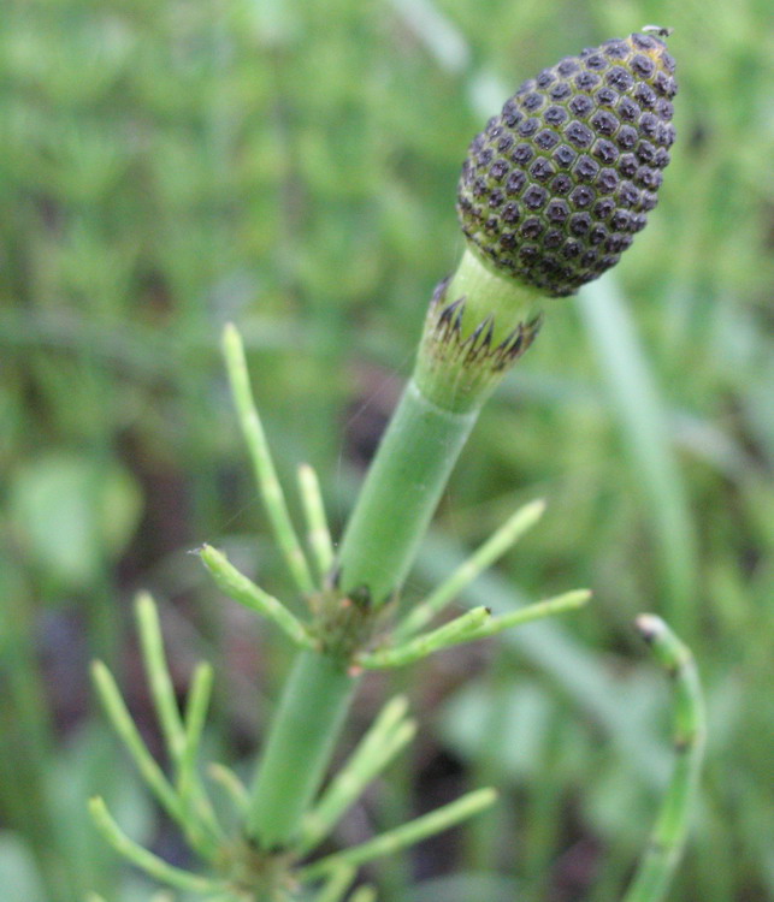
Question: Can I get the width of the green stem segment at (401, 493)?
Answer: 0.5 cm

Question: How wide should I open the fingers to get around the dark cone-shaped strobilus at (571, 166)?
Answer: 1.2 cm

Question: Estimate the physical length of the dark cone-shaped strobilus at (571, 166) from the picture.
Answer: 1.9 cm

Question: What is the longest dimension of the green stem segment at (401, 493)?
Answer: 1.4 cm

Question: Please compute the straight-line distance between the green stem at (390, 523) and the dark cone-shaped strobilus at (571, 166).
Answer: 2.9 cm

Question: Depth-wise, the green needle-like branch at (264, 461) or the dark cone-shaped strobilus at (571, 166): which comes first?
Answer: The dark cone-shaped strobilus

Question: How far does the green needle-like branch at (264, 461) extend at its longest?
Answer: 2.2 cm

